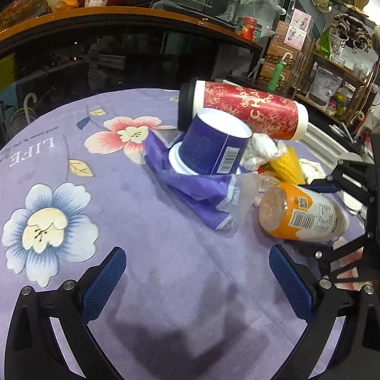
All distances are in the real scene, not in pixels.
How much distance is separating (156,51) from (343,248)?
6.142 ft

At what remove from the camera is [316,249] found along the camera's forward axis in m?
0.15

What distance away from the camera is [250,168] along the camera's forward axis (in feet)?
0.72

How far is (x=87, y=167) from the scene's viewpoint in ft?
0.70

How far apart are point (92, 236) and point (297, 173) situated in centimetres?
26.4

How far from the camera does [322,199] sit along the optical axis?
6.36 inches

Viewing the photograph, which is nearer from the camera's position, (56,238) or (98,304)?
(98,304)

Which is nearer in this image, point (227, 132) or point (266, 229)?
point (227, 132)

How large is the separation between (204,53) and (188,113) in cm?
129.4

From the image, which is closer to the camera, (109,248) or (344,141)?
(109,248)

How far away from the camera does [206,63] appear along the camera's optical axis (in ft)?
3.69

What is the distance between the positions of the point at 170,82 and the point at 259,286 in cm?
157.8

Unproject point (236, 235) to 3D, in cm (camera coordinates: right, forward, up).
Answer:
(4.9, 18.2, -4.9)

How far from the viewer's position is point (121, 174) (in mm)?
215

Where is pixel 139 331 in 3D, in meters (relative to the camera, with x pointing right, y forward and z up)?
(-0.041, 0.104, -0.110)

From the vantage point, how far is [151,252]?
0.15 meters

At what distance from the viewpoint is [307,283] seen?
6.4 cm
